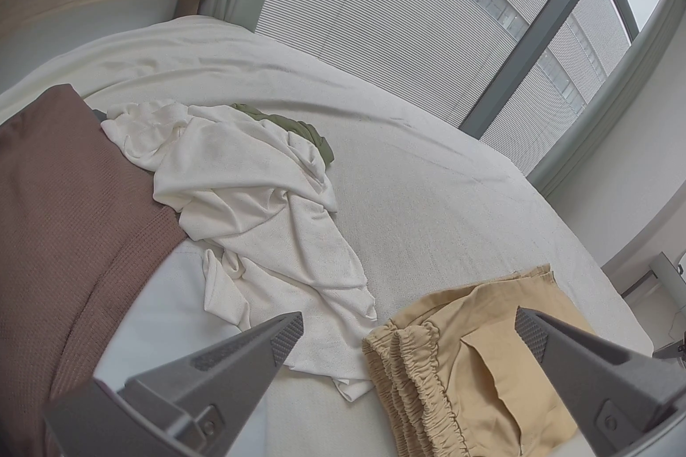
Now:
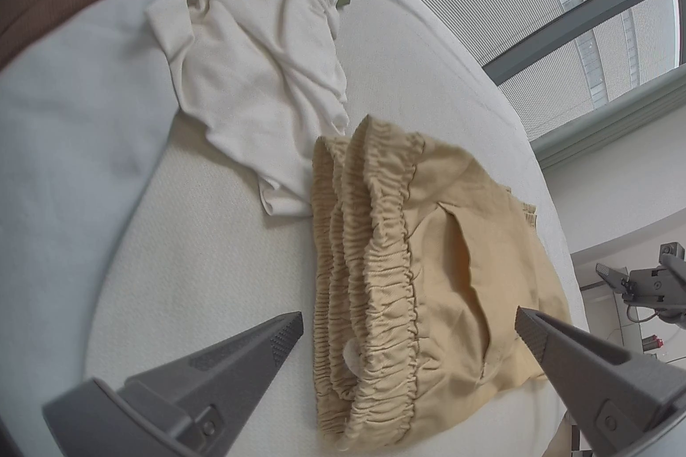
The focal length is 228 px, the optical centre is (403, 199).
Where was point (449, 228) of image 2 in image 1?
[473, 358]
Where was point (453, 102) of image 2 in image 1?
[448, 201]
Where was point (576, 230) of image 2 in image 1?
[603, 237]
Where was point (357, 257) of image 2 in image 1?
[417, 420]
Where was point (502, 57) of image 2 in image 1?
[477, 106]
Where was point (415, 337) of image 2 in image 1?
[466, 450]
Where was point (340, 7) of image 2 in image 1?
[328, 169]
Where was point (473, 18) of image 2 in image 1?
[438, 86]
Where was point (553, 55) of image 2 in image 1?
[519, 90]
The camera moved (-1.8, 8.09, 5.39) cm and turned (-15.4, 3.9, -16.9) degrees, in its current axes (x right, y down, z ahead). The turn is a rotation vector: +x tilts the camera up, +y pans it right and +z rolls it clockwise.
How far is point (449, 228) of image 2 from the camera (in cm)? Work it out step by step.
Match in image 1: (473, 358)
Lens distortion: too large to triangulate
Depth by eye: about 15.3 cm
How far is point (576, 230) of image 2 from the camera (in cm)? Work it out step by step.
Match in image 1: (603, 237)
Lens distortion: too large to triangulate
Depth by eye: about 154.4 cm
